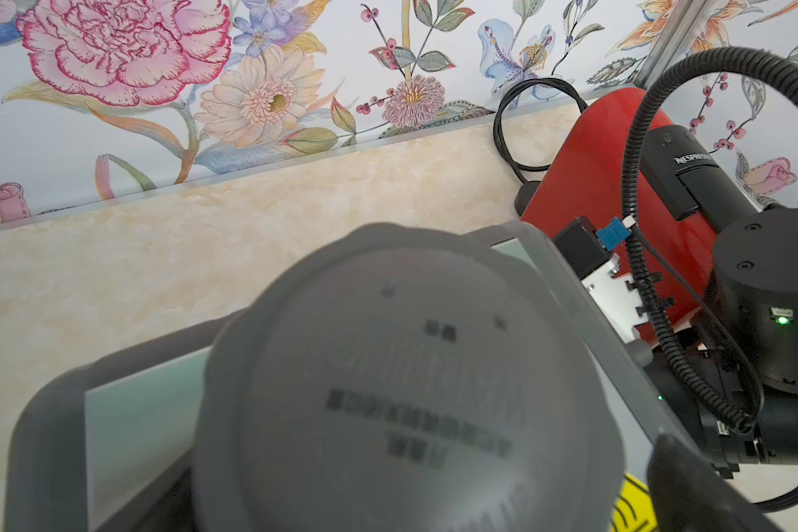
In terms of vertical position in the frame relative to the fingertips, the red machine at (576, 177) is further up.
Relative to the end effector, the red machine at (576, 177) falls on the right.
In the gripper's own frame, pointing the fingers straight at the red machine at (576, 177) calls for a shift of 0.120 meters right and 0.053 meters down.
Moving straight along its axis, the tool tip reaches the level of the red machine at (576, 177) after 0.293 meters.
